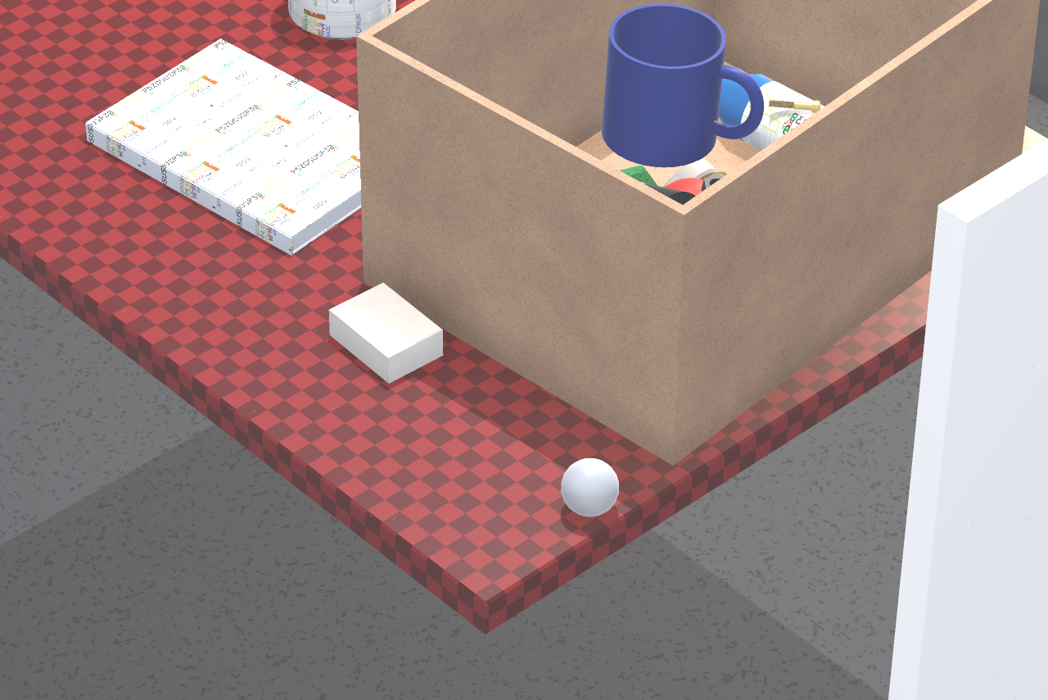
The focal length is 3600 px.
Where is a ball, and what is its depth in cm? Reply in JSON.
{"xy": [589, 487], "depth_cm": 243.1}
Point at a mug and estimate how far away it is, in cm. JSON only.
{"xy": [670, 86], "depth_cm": 255.9}
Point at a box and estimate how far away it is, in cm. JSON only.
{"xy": [386, 333], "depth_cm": 256.7}
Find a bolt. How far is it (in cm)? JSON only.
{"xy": [797, 105], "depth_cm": 272.1}
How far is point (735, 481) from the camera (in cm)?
355.7
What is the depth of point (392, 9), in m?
2.899
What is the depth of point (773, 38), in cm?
281.1
